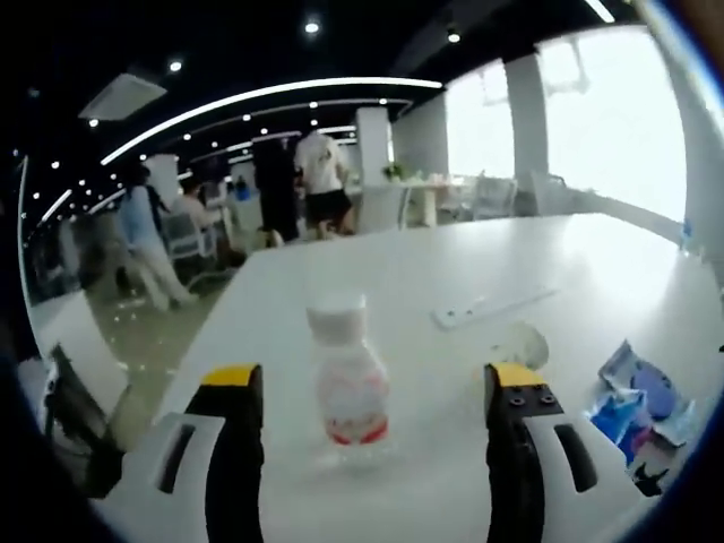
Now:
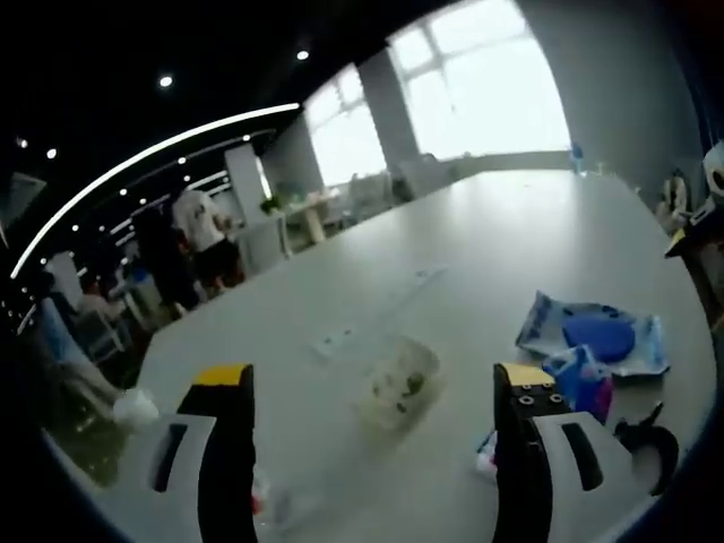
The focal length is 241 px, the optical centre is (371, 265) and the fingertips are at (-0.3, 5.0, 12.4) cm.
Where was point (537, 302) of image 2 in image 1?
[623, 347]
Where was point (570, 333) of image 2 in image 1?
[635, 382]
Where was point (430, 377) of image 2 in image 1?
[539, 368]
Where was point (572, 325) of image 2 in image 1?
[639, 377]
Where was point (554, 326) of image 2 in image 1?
[627, 372]
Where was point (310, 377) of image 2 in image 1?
[427, 338]
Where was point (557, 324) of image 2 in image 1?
[629, 371]
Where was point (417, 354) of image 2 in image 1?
[539, 345]
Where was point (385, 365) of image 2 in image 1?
[516, 345]
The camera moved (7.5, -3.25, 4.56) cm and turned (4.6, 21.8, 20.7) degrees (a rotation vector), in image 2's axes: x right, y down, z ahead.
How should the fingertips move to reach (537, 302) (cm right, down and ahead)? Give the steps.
Match in image 1: (623, 347)
Lens distortion: too large to triangulate
Depth by eye ≈ 25.4 cm
Right of the camera ≈ 21.4 cm
Down from the camera ≈ 4.8 cm
Offset = (right, down, depth) - fingertips = (21.4, 4.8, 25.4) - (-0.3, 5.0, 12.4) = (21.7, -0.2, 13.0) cm
Is that point where the fingertips would close? no
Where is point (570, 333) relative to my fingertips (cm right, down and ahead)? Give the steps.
Match in image 1: (635, 382)
Lens distortion: too large to triangulate
Depth by eye ≈ 20.2 cm
Right of the camera ≈ 23.4 cm
Down from the camera ≈ 8.0 cm
Offset = (right, down, depth) - fingertips = (23.4, 8.0, 20.2) - (-0.3, 5.0, 12.4) = (23.7, 3.0, 7.8) cm
Is that point where the fingertips would close? no
